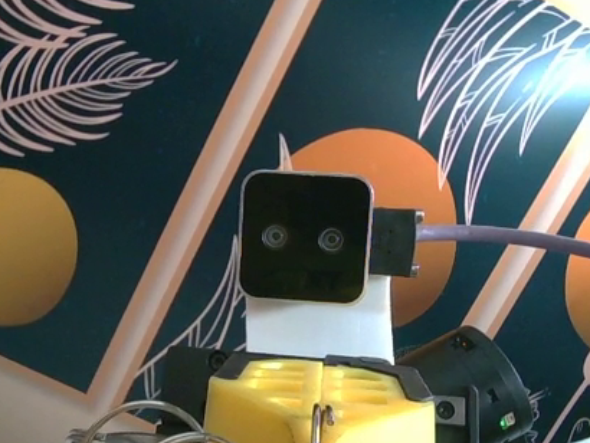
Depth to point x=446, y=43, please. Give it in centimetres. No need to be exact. About 61 centimetres.
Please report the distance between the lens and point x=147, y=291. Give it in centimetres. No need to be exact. About 63 centimetres.
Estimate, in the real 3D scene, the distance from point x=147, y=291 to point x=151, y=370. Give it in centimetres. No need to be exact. About 9 centimetres.
